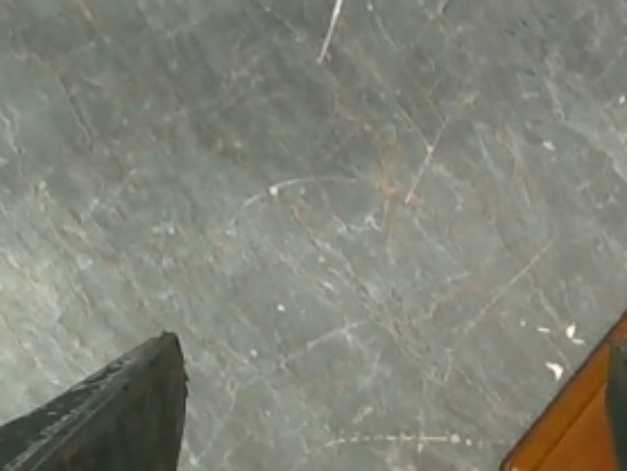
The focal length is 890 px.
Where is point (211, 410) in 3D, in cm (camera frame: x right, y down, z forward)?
(-4.6, 8.0, 40.7)

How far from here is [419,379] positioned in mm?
441

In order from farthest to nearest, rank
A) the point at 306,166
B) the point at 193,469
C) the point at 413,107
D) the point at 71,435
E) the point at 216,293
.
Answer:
the point at 413,107, the point at 306,166, the point at 216,293, the point at 193,469, the point at 71,435

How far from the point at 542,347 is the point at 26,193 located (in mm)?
270

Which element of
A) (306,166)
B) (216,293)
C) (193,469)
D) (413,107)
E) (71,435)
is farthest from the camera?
(413,107)

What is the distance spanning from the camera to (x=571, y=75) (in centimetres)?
53.0

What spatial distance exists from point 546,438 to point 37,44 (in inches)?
12.43

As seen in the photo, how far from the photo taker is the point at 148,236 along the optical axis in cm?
42.4

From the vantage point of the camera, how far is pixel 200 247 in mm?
430

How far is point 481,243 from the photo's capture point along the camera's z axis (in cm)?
47.6

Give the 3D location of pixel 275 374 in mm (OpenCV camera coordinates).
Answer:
(-17, 66, 421)

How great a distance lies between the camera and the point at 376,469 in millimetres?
421

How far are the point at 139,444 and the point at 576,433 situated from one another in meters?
0.360

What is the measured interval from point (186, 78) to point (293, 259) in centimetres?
10.6

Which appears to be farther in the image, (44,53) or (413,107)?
(413,107)

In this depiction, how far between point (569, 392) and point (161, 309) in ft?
0.703

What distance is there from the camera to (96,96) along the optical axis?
0.438 m

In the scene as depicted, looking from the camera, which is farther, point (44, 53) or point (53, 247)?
point (44, 53)

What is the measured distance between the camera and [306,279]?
0.440 metres

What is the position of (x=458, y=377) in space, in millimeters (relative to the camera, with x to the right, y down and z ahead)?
(75, 73, 448)

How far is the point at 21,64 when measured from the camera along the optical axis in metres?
0.433

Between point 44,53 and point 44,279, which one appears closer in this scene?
point 44,279

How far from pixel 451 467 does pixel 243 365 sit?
0.115m
